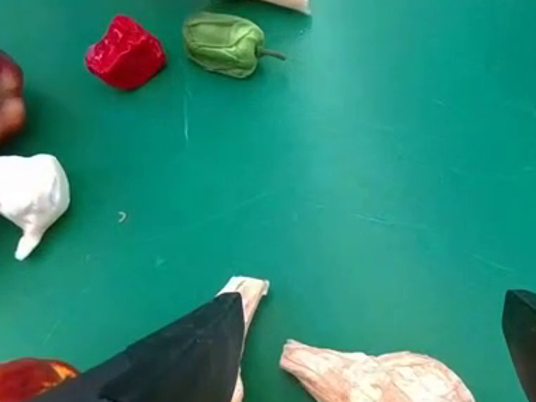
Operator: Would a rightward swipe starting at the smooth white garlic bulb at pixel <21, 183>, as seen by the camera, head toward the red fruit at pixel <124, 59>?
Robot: yes
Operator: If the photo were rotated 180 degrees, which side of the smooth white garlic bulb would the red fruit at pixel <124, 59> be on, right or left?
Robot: left
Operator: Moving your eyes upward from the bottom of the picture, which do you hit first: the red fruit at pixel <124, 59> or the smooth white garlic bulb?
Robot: the smooth white garlic bulb
